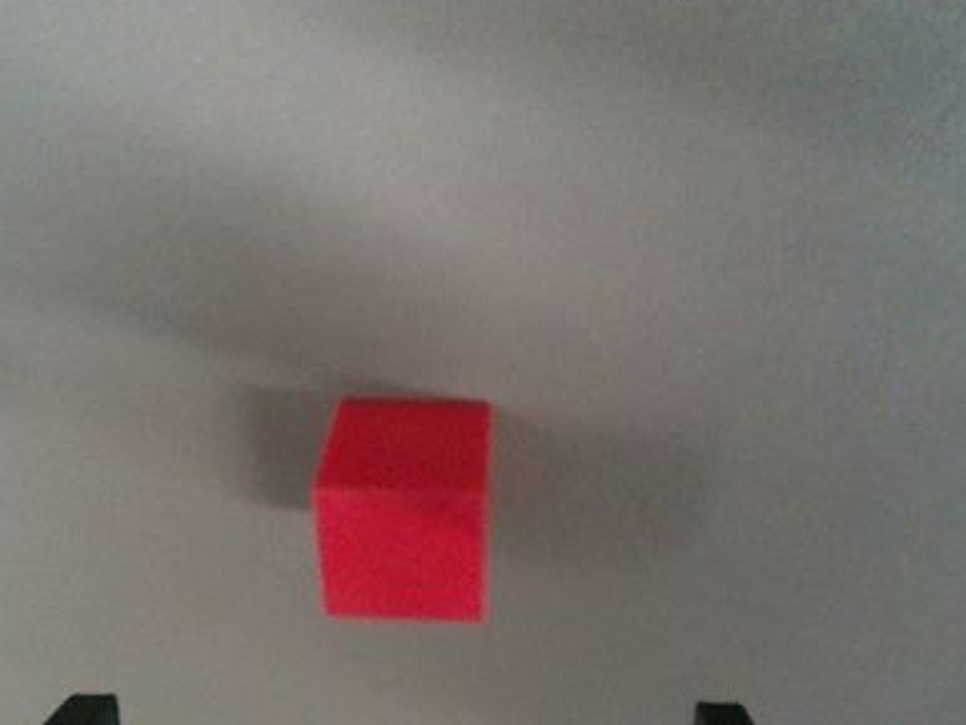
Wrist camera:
Q1. Please work out how wide the red cube is. Answer in mm. Format: JSON
A1. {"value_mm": 32}

Q2. Say the depth of the red cube. Answer in mm. Format: JSON
A2. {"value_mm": 182}

